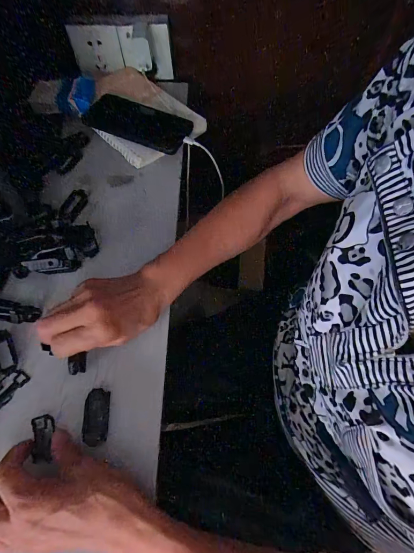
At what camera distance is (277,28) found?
1.046ft

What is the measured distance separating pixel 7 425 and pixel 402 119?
42.5 centimetres

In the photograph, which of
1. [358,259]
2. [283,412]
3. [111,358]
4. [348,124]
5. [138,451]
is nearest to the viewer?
[358,259]

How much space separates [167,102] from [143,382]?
440 mm

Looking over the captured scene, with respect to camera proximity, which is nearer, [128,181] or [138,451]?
[138,451]

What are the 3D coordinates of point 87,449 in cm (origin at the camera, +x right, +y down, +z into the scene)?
(-11.1, 16.0, 29.2)

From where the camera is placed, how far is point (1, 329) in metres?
0.352

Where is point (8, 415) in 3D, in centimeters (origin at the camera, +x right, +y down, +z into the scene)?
(-19.9, 14.0, 31.6)

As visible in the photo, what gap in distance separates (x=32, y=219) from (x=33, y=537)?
33.4 centimetres

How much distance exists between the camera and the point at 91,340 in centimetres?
28.8

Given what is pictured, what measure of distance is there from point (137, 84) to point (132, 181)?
0.724 ft

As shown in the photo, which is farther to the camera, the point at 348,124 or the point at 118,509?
the point at 348,124

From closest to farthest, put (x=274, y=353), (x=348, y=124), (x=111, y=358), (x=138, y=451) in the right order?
(x=348, y=124) → (x=138, y=451) → (x=111, y=358) → (x=274, y=353)

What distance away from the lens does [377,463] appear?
0.206 meters

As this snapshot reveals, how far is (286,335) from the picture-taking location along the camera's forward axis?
0.429 m

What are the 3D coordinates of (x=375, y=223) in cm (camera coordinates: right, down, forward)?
(11.9, -3.8, 22.2)

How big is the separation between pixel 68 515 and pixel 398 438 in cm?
23.8

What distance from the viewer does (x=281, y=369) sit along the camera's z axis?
0.412 m

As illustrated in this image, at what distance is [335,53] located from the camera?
0.386 meters

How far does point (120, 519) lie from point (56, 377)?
156mm

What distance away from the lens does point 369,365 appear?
22.1cm

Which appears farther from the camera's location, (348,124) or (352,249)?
(348,124)

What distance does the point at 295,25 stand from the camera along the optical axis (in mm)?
323
